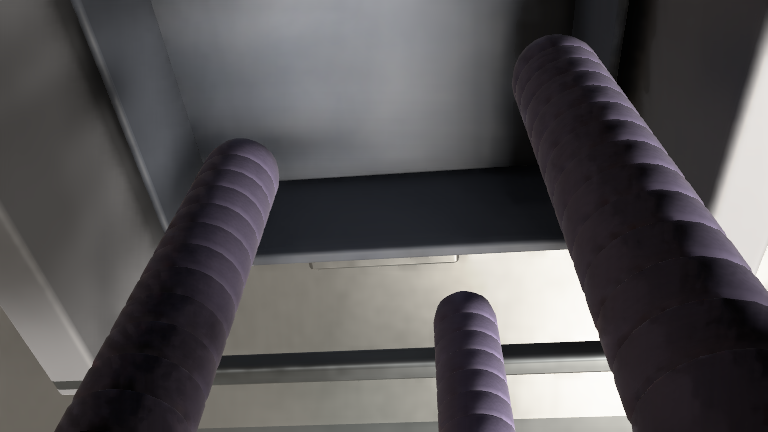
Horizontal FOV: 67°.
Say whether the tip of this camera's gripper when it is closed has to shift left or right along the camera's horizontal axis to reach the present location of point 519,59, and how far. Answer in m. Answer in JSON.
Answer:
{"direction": "right", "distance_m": 0.018}

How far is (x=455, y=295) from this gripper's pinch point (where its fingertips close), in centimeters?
3.3

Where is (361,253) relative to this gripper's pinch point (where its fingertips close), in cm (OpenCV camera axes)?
(-1.6, 2.1, 6.8)

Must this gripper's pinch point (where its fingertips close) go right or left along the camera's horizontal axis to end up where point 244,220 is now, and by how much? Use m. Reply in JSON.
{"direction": "left", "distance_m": 0.034}

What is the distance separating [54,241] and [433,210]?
0.128m

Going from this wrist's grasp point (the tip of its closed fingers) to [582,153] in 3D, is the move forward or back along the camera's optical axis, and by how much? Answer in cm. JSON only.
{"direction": "back", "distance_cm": 6.1}

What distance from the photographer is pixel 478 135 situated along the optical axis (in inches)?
9.25

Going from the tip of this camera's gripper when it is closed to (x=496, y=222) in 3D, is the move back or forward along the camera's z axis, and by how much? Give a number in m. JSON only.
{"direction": "forward", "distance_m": 0.074}

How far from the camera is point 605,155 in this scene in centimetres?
7.5

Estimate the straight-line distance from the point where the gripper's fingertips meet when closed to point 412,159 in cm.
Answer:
10.3

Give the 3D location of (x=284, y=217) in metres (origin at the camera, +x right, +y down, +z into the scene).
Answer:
(-0.040, 0.001, 0.229)

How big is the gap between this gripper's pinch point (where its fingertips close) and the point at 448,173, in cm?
10.6

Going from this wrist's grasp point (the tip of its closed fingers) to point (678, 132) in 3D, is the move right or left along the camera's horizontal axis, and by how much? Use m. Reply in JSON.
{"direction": "right", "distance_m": 0.066}

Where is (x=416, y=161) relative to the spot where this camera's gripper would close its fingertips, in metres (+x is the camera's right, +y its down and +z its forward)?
(0.005, -0.015, 0.102)

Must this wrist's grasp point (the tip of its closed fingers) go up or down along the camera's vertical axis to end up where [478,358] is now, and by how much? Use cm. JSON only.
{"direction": "down", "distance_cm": 4.1}

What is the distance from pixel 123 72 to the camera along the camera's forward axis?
0.183m

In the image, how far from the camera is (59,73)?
164mm

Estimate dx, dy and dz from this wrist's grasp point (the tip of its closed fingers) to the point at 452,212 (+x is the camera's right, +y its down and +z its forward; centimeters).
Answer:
(1.8, 0.6, 8.1)

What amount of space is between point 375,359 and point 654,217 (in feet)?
0.390

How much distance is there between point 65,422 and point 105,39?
5.38 inches
